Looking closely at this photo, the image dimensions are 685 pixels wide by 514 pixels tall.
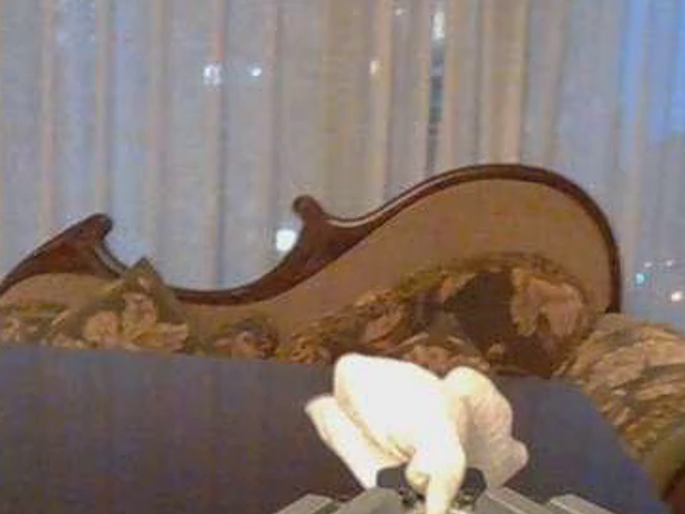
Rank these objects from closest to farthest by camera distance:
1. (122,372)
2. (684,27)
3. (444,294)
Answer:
(122,372), (444,294), (684,27)

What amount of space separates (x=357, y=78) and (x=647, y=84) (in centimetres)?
97.0

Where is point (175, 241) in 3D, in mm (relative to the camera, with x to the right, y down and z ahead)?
(-589, -51, 2691)

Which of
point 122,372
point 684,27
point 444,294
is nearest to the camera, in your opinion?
point 122,372

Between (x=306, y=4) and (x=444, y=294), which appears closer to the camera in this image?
(x=444, y=294)

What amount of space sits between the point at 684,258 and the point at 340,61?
1.337 meters

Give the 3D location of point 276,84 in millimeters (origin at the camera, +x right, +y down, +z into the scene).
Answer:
(-223, -588, 2608)

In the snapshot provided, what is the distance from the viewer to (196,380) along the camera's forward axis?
23.79 inches

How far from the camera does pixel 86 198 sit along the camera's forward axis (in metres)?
2.719

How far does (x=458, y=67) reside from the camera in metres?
2.524

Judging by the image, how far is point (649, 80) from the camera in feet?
8.032

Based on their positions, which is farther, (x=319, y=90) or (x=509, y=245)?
(x=319, y=90)

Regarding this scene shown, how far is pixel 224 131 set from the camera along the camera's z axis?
2645mm

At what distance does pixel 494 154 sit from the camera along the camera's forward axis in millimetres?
2532

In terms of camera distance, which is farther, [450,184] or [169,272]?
[169,272]

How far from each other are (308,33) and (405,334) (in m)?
1.333

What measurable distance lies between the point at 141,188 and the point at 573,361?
172.0cm

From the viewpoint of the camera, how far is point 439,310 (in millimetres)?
1648

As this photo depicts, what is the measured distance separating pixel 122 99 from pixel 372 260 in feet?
4.172

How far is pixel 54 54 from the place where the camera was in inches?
106.22

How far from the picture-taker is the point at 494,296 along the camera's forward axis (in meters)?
1.629

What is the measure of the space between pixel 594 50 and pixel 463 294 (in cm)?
126.8

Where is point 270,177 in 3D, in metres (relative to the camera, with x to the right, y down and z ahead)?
(-0.247, -0.275, 2.634)
